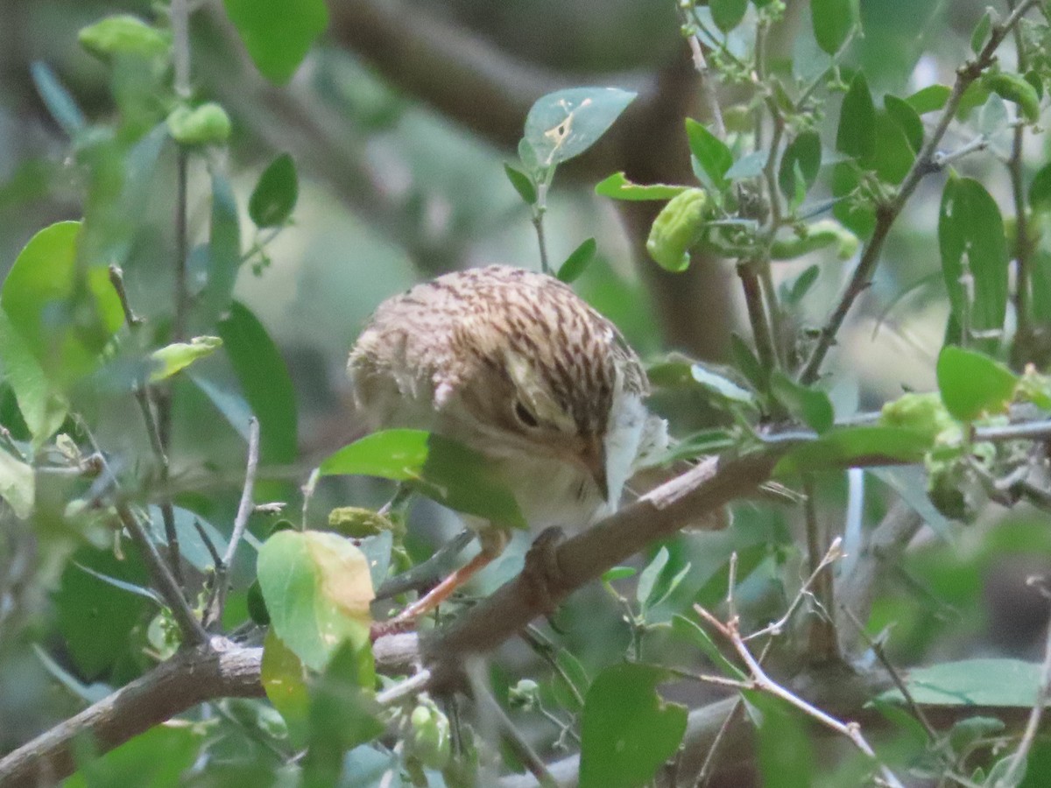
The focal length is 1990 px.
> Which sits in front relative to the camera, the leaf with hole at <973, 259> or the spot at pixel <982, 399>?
The spot at pixel <982, 399>
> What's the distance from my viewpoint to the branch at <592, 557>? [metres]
0.38m
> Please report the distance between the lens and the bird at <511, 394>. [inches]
19in
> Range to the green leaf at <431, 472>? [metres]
0.37m
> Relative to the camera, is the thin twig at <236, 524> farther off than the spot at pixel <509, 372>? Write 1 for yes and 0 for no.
0
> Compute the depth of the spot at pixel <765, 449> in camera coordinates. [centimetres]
34cm
